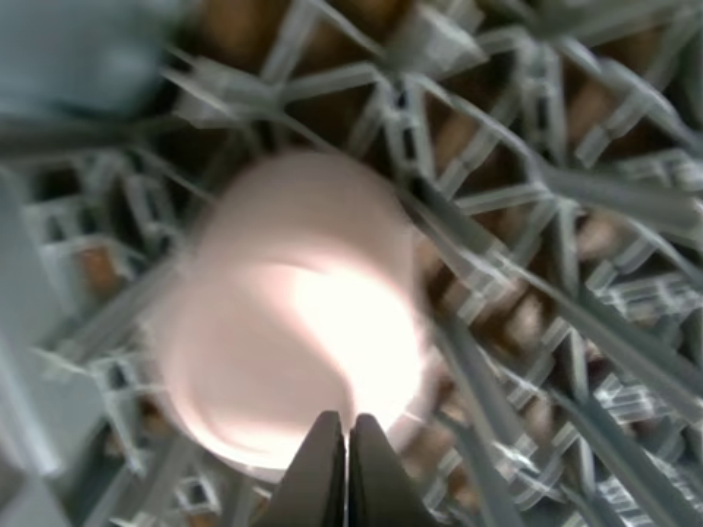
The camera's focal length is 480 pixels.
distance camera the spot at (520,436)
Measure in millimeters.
Seen from the camera, the spot at (520,436) lies at a depth of 125 millimeters.

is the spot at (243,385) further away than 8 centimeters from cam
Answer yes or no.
yes

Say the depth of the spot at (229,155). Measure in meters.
The spot at (229,155) appears at a camera distance of 0.175 meters.

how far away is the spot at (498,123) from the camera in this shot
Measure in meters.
The z-distance from the camera to the spot at (498,123) is 0.169 meters.

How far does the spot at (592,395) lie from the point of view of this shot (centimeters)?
From where the picture was taken, the spot at (592,395) is about 21.0 centimeters away.

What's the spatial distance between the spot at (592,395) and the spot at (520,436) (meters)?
Measured in 3D, the distance from the spot at (592,395) to the spot at (520,436) is 0.106 meters.

